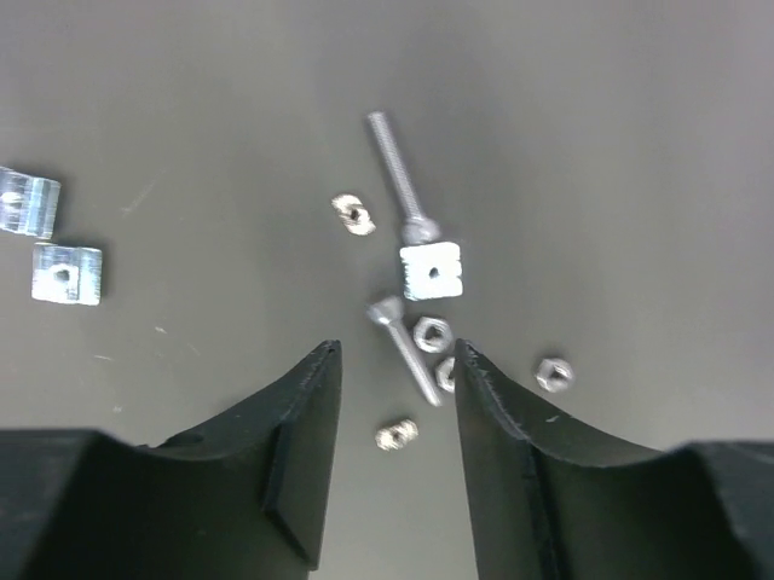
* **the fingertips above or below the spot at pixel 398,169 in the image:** below
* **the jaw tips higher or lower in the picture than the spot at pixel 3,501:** higher
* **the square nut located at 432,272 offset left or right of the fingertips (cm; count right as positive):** 1.3
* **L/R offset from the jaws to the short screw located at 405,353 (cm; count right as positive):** 0.4
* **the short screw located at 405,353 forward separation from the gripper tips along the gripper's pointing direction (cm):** 1.8
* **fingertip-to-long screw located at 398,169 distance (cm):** 6.5
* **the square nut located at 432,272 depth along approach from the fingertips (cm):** 3.8
